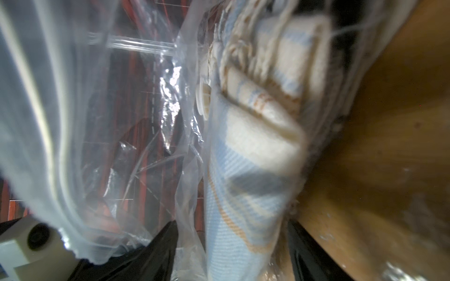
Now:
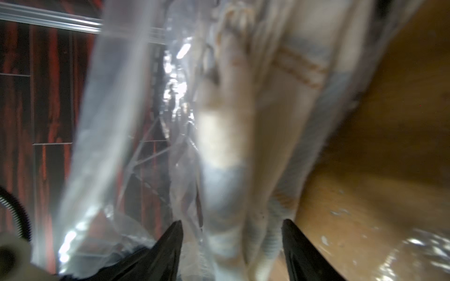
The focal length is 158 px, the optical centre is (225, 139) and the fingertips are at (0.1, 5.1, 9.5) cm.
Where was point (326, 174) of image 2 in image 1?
[316, 195]
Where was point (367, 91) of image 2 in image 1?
[350, 115]
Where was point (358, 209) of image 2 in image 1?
[341, 236]
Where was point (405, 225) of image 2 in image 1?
[379, 259]
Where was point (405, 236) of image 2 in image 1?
[380, 270]
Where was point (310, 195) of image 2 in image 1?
[302, 215]
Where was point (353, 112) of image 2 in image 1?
[336, 136]
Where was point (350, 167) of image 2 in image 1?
[335, 192]
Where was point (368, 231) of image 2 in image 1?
[348, 260]
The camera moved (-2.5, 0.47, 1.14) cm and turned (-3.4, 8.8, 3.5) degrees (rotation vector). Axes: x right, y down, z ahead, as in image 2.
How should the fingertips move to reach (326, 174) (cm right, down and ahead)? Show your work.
In image 1: (316, 195)
Lens distortion: small
Without the rotation = (316, 195) rotated by (3.4, -8.8, -3.5) degrees = (287, 177)
Disparity in x = 287 − 326 = -39 px
Pixels from centre = 287 − 225 = 62 px
Depth = (focal length × move right − pixels from centre × move ahead) ÷ disparity = (158 × (-2.5) − 62 × 1.14) ÷ (-39) = (-395 − 70.68) ÷ (-39) = -465.68 ÷ (-39) = 11.9 cm
Right of the camera ≈ 7.6 cm
Down from the camera ≈ 2.4 cm
Offset = (right, down, depth) − fingertips = (7.6, 2.4, 11.9) − (0.1, 5.1, 9.5) = (7.5, -2.7, 2.4) cm
Would the fingertips close on that exact spot? no
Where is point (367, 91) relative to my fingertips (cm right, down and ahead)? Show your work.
In image 1: (350, 115)
Lens distortion: small
Without the rotation = (350, 115) rotated by (3.4, -8.8, -3.5) degrees = (314, 102)
Disparity in x = 314 − 367 = -53 px
Pixels from centre = 314 − 225 = 89 px
Depth = (focal length × move right − pixels from centre × move ahead) ÷ disparity = (158 × (-2.5) − 89 × 1.14) ÷ (-53) = (-395 − 101.46) ÷ (-53) = -496.46 ÷ (-53) = 9.4 cm
Right of the camera = (x − centre x) × depth ÷ focal length = (367 − 225) × 9.4 ÷ 158 = 8.4 cm
Down from the camera = (y − centre y) × depth ÷ focal length = (91 − 139) × 9.4 ÷ 158 = -2.9 cm
Offset = (right, down, depth) − fingertips = (8.4, -2.9, 9.4) − (0.1, 5.1, 9.5) = (8.3, -8.0, -0.1) cm
Would the fingertips close on that exact spot? no
